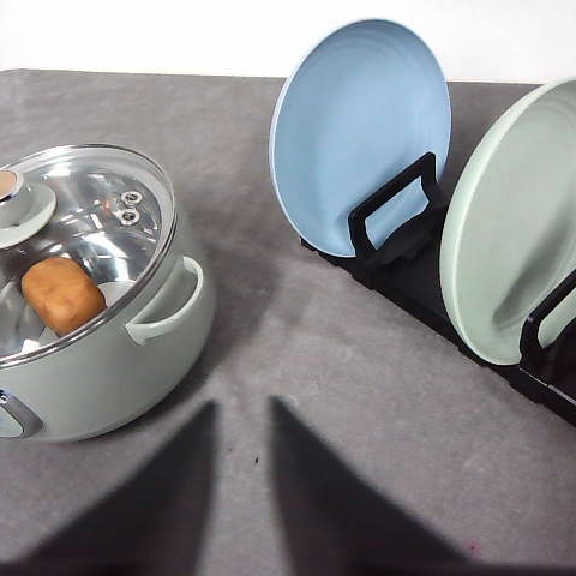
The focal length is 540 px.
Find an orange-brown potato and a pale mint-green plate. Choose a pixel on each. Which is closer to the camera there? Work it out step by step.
Orange-brown potato: pixel (57, 287), depth ≈ 45.7 cm
Pale mint-green plate: pixel (532, 209), depth ≈ 40.1 cm
Comparison: 40.1 < 45.7
Answer: pale mint-green plate
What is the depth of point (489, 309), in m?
0.408
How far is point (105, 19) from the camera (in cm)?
83.7
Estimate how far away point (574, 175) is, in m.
0.409
